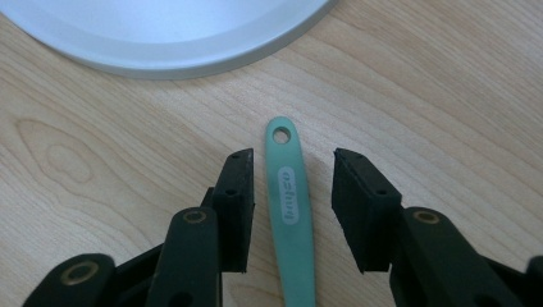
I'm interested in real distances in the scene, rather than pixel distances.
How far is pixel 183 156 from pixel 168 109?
0.078 ft

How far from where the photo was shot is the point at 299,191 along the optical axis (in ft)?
0.405

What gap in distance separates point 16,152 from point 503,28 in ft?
0.781

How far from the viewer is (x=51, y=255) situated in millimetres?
127

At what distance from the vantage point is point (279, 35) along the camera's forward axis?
0.123 meters

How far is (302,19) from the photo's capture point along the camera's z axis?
0.403ft

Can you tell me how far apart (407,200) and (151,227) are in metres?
0.119

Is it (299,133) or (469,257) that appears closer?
(469,257)

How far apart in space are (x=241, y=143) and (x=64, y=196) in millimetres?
86

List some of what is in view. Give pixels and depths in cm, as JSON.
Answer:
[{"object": "teal handle", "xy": [291, 211], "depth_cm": 12.3}, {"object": "desk", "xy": [447, 96], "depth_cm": 13.1}]

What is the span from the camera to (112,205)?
12.8 cm

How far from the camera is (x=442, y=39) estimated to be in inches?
5.20

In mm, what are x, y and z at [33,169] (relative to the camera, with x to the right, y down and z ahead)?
(-111, 8, 129)

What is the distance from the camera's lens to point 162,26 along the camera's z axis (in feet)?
0.405

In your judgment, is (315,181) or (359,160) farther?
(315,181)

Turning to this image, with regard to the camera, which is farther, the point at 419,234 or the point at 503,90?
the point at 503,90

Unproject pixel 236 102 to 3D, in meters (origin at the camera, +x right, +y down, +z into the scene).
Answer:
(-0.016, -0.024, 0.131)

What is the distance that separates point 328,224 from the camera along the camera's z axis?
0.128 m
